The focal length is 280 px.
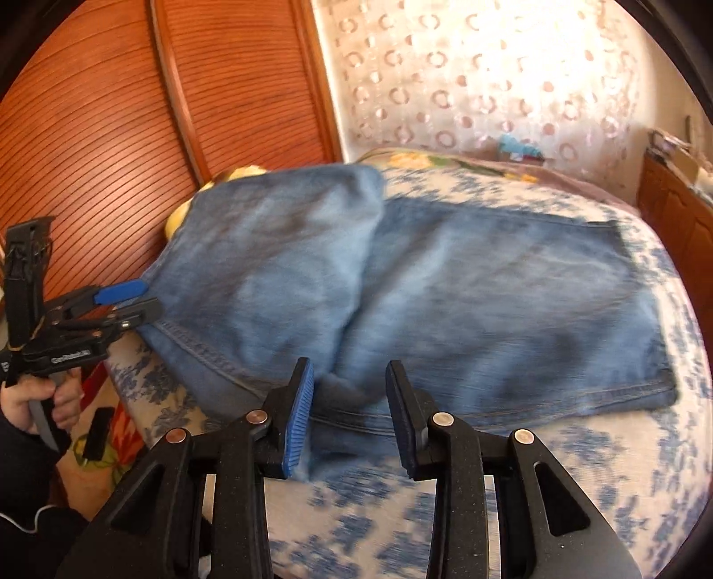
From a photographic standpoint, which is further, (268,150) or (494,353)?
(268,150)

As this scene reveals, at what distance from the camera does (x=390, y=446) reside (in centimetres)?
11.4

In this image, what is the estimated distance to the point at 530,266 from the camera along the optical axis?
198 mm

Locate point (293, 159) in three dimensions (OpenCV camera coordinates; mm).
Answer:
(-240, -583, 1063)

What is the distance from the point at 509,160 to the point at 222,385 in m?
1.88

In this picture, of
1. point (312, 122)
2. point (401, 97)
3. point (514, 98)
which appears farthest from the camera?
point (401, 97)

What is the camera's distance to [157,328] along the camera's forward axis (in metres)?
0.18

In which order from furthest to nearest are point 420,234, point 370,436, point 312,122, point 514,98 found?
1. point 514,98
2. point 312,122
3. point 420,234
4. point 370,436

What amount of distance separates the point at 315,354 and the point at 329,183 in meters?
0.17

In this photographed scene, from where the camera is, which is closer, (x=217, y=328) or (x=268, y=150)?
(x=217, y=328)

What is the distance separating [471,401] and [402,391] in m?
0.05

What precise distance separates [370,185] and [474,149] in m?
1.88

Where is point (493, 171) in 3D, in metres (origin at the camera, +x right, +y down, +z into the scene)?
(0.638, -0.548, 1.010)

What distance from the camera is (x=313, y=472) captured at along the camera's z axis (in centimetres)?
11.9

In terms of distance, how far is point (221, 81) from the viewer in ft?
2.11

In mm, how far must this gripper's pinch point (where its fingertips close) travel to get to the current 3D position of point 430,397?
50

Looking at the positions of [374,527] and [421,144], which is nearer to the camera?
[374,527]

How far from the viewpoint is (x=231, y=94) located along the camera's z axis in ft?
2.29

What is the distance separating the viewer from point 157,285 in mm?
226

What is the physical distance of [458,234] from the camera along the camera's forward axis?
0.23m

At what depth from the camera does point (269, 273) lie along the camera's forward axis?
0.630ft

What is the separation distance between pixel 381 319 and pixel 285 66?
1.21m

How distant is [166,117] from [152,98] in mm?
90

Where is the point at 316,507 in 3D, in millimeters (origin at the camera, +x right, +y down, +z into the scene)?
(-17, 107, 107)

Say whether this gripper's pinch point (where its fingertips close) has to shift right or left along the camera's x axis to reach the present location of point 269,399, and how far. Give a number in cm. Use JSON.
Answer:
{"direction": "left", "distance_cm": 2.8}

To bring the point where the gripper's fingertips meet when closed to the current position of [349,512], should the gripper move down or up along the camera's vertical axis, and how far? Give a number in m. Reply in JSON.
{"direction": "down", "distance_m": 0.070}

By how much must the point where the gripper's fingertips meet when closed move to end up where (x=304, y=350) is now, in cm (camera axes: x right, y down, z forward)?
(-2.8, -0.4, 3.0)
